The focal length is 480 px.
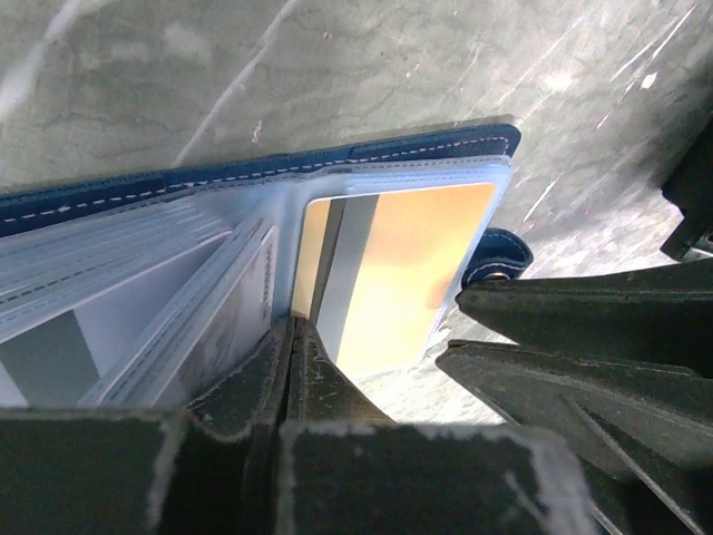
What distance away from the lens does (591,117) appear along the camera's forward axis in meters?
0.17

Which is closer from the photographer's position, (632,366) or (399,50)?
(399,50)

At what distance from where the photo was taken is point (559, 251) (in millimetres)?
231

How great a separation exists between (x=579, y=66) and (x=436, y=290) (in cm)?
7.8

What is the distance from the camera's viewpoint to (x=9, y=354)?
0.09 metres

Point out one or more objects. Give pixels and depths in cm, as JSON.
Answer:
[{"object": "card holder", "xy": [68, 195], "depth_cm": 8.5}, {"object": "table", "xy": [179, 67], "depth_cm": 8.2}, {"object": "orange-gold card", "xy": [414, 268], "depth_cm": 14.9}]

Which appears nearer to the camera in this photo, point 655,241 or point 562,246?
point 562,246

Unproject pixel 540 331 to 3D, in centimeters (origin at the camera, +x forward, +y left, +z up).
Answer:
(16.6, -6.1, -2.1)

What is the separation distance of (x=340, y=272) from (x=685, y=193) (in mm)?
183

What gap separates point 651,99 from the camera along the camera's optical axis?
0.18 metres

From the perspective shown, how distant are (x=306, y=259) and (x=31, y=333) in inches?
2.58

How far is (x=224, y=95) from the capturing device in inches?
3.57

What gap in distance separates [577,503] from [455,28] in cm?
10.5

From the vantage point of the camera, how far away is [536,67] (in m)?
0.13

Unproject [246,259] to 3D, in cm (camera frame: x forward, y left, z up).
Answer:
(10.5, 2.4, 0.2)

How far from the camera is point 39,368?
90mm

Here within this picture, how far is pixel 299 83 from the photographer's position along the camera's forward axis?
98 millimetres

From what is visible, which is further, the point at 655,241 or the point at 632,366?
the point at 655,241
